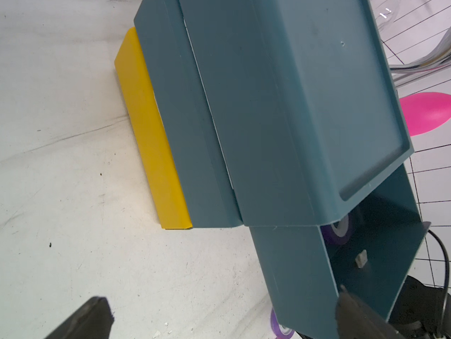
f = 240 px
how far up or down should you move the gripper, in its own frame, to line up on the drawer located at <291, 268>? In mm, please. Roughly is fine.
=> down 41 mm
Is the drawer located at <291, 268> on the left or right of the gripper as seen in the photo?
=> right
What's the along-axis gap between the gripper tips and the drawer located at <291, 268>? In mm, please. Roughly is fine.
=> 53 mm
